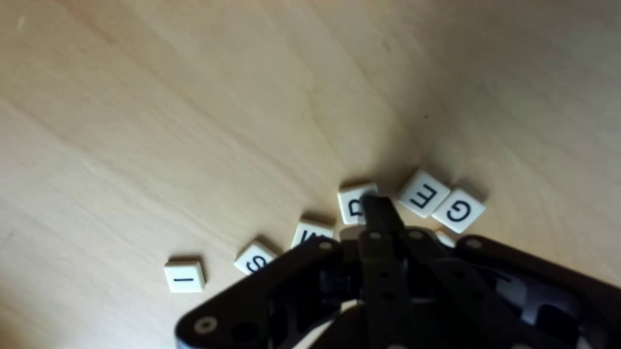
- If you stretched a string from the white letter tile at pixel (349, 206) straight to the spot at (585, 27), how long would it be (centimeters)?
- 11.9 cm
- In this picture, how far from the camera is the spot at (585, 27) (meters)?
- 0.139 m
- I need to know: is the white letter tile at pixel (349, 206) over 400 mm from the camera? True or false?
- false
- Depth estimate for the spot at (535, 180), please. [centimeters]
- 16.6 cm
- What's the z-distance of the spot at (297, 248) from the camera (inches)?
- 4.7 in
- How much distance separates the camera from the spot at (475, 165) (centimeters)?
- 16.3 cm
